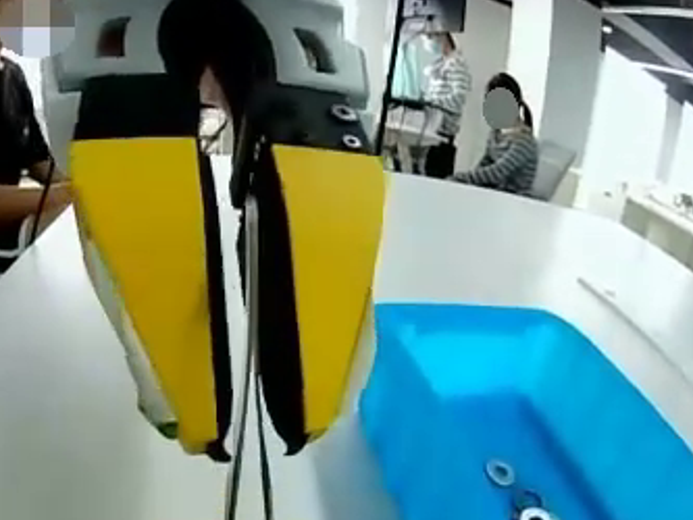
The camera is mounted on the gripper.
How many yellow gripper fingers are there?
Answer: There are two yellow gripper fingers.
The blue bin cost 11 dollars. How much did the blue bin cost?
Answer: 11 dollars
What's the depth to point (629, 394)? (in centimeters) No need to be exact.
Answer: Roughly 17 cm from the viewpoint.
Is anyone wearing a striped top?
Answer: Yes, someone in the background is wearing a striped top.
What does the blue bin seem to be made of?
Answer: Plastic
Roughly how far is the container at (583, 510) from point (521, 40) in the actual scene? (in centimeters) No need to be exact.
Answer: ~474 cm
